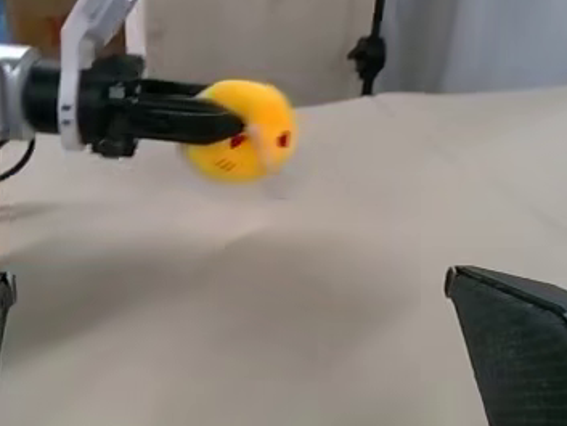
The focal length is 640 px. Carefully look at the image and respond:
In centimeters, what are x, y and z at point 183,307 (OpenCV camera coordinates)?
(-5.8, 5.5, 36.1)

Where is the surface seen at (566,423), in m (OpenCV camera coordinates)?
(0.032, 0.024, 0.075)

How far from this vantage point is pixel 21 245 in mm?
415

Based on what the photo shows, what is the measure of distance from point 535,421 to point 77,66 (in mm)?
345

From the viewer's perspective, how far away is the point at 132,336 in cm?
33.6

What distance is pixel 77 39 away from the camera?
0.367 metres

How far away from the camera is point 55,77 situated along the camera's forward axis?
37.7 centimetres

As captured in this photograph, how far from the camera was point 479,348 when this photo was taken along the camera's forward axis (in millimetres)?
100

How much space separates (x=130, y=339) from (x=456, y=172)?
0.337 m

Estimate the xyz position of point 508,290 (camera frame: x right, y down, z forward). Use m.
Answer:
(0.031, 0.011, 0.092)

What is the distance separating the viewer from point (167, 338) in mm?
337

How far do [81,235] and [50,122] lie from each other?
84 millimetres

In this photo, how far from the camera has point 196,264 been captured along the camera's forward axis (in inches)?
15.83

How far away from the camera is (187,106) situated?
0.384 meters

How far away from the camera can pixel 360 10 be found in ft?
3.624
